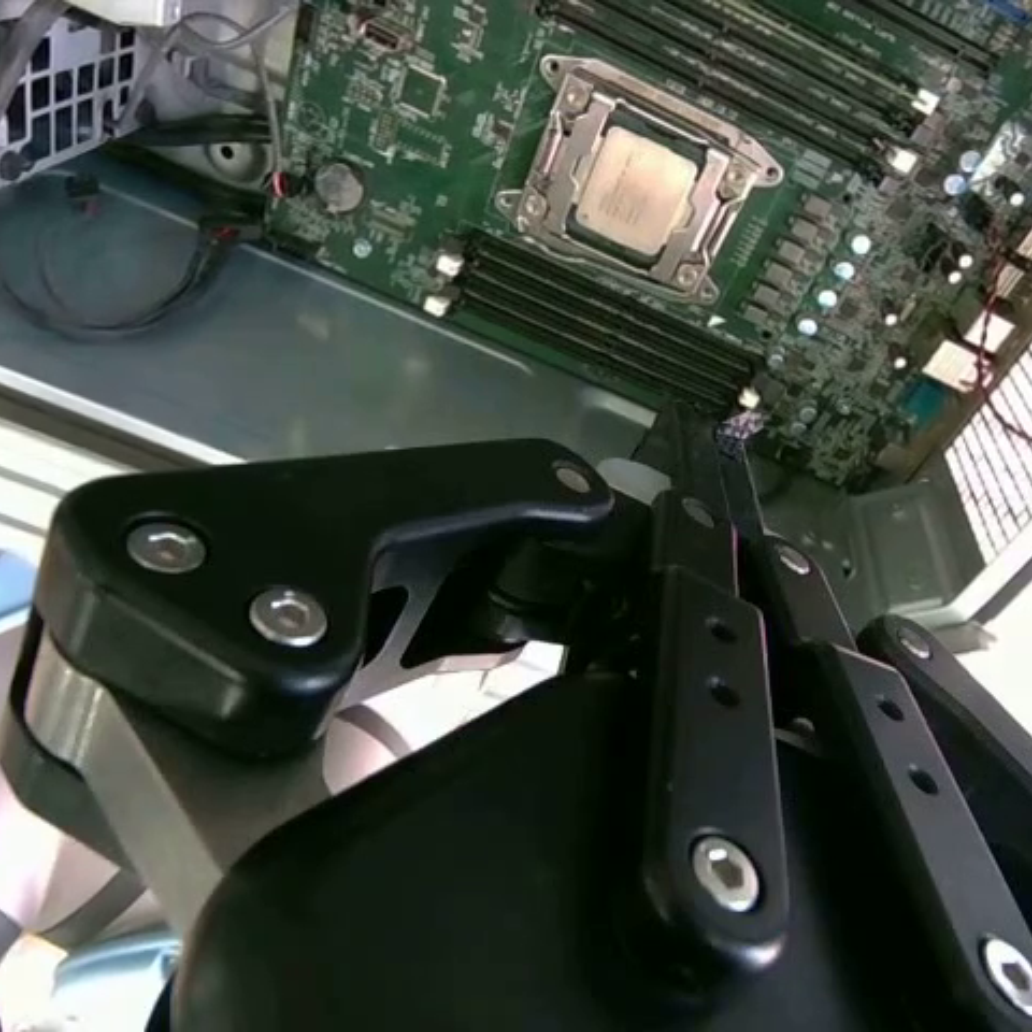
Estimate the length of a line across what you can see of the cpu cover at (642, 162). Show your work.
Actual span ≈ 7.3 cm
Opposite edges: (595, 266), (672, 98)
Span in the image = √((672 - 595)² + (266 - 98)²) = 185 px
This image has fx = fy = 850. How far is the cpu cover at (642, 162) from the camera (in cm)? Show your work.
Distance = focal length × actual span / span in the image = 850 × 7.3 / 185 = 33.5 cm
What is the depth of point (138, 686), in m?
0.07
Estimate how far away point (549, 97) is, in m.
0.33
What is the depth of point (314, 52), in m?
0.33
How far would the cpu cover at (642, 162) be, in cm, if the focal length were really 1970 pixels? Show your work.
Distance = focal length × actual span / span in the image = 1970 × 7.3 / 185 = 77.7 cm
